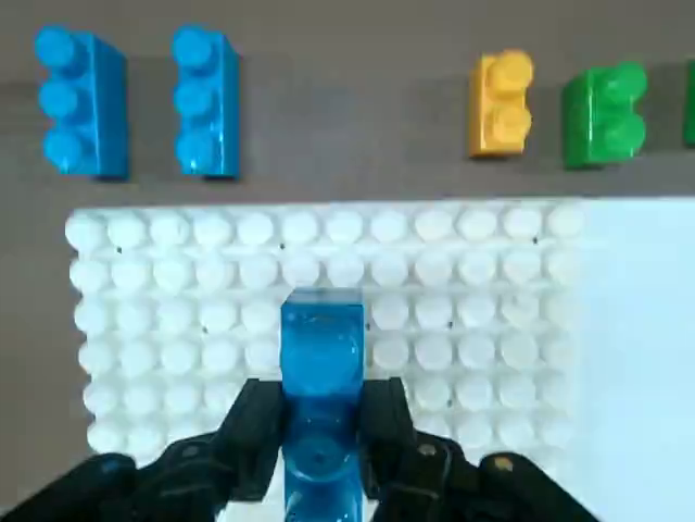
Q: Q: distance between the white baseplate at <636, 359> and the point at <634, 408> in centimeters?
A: 4.0 cm
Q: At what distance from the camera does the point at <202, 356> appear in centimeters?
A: 31.4 cm
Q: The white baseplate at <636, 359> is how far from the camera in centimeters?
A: 32.8 cm
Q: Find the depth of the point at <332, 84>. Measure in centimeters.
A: 32.2 cm
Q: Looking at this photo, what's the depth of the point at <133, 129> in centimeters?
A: 32.8 cm
